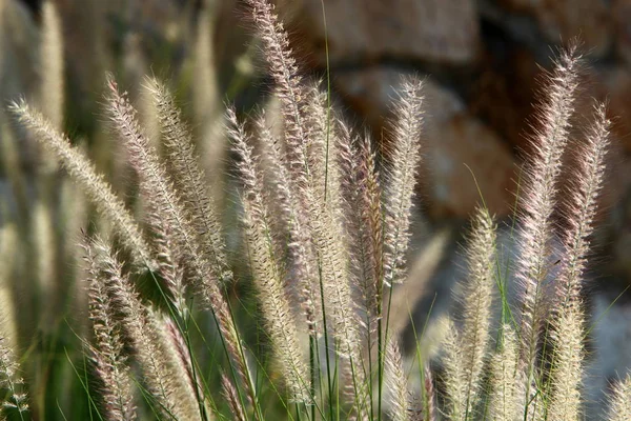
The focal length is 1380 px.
Input: Okay, and how long is the tan colored rock located at (441, 145)?
1. 0.32m
2. 0.68m
Output: 1
